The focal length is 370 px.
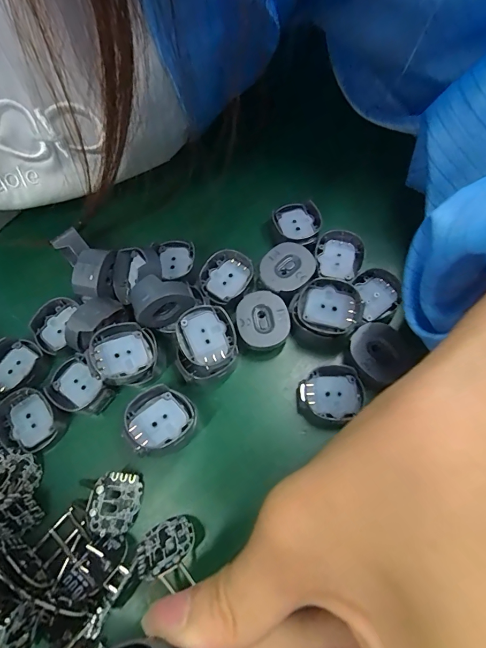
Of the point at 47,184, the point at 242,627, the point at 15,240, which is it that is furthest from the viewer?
the point at 15,240

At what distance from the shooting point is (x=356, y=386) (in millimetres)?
168

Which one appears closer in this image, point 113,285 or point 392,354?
point 392,354

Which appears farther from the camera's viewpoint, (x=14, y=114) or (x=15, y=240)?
(x=15, y=240)

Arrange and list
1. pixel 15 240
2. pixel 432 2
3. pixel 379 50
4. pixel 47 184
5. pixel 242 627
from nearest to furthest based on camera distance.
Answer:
pixel 242 627
pixel 432 2
pixel 379 50
pixel 47 184
pixel 15 240

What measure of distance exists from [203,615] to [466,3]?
211mm

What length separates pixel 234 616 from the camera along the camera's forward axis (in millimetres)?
88

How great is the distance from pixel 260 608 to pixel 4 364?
0.519 ft

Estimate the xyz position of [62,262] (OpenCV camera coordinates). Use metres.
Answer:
(-0.103, -0.035, 0.212)

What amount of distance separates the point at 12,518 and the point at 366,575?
0.147 metres

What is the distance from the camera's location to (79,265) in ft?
0.591

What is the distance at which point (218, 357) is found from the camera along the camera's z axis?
0.167 metres

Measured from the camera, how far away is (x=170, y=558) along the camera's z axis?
0.461ft

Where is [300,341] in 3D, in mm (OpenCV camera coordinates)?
(28, 9, 184)

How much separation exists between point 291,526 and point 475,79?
0.561ft

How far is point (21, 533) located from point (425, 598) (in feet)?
0.523

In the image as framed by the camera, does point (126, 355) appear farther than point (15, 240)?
No

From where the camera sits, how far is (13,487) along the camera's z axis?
156 mm

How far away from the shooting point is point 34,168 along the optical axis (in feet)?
0.612

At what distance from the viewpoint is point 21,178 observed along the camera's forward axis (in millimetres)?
189

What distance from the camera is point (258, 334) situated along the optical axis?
0.172m

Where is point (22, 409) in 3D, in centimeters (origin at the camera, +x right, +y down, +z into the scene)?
(-10.1, 3.9, 17.1)

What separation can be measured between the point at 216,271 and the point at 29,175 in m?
0.106
